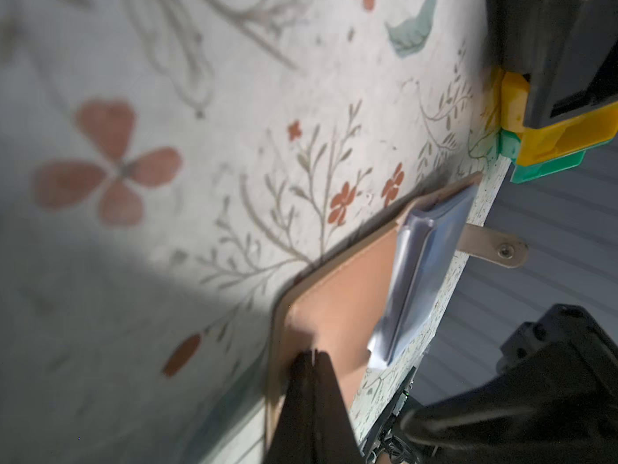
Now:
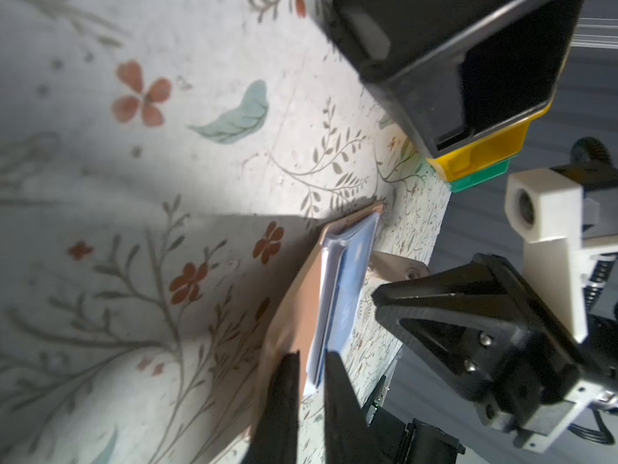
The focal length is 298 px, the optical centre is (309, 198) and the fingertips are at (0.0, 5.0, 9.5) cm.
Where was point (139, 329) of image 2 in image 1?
[304, 240]
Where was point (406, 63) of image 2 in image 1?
out of view
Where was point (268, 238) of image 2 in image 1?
[394, 180]
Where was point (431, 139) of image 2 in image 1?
[552, 100]
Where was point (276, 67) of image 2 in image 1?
out of view
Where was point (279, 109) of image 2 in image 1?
[436, 33]
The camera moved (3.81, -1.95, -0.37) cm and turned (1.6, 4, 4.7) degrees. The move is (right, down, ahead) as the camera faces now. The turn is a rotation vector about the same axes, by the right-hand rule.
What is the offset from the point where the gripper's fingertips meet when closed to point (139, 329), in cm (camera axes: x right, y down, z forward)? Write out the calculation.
In image 1: (304, 240)
Lens distortion: small
Corrected for the turn = (304, 240) rotated by (-1.6, -4, -4.7) degrees = (287, 250)
Disparity in x = 287 - 139 = 148 px
Pixels from centre = 287 - 309 = -22 px
Depth = (focal length * move right - pixels from centre * move ahead) / disparity = (298 * 3.81 - (-22) * (-0.37)) / 148 = (1135.38 - 8.14) / 148 = 1127.24 / 148 = 7.6 cm
Right of the camera ≈ -4.4 cm
Down from the camera ≈ 3.1 cm
Offset = (right, down, depth) - fingertips = (-4.4, 3.1, 7.6) - (0.0, 5.0, 9.5) = (-4.4, -1.9, -1.9) cm
Between the fingers? no
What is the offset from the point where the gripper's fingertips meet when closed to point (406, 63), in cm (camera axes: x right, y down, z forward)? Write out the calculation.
In image 1: out of view, so can't triangulate
Estimated depth ≈ 8.1 cm
Right of the camera ≈ 2.6 cm
Down from the camera ≈ -3.5 cm
Offset = (right, down, depth) - fingertips = (2.6, -3.5, 8.1) - (0.0, 5.0, 9.5) = (2.6, -8.5, -1.4) cm
Between the fingers? no
